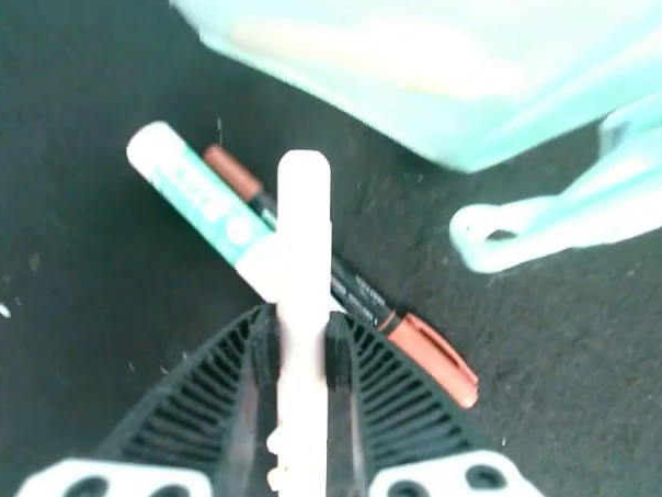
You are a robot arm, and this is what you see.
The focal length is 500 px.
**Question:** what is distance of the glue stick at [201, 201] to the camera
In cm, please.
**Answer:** Its depth is about 18.3 cm.

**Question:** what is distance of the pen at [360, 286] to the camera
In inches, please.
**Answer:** Approximately 8.2 in.

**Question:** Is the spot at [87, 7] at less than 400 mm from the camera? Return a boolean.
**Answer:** True

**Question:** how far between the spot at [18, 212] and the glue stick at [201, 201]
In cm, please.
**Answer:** Roughly 9.3 cm in a straight line.

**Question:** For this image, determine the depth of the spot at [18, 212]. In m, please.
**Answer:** Depth: 0.214 m.

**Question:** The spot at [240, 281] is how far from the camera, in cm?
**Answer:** The camera is 21.5 cm from the spot at [240, 281].

